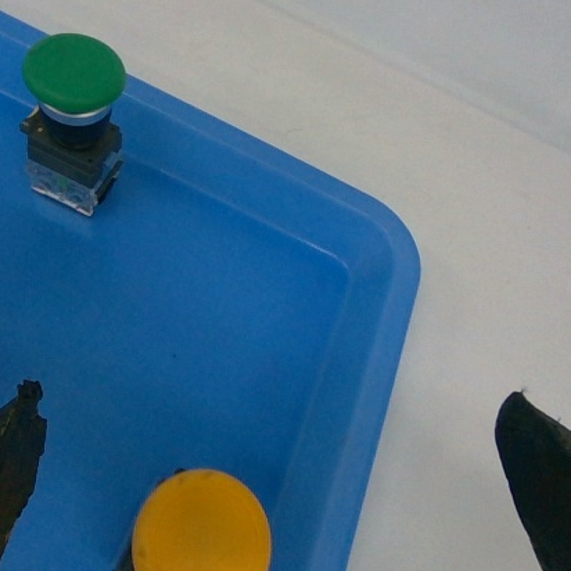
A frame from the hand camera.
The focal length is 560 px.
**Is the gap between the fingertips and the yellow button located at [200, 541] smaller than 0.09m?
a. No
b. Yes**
b. Yes

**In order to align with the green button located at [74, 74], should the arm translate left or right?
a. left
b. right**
a. left

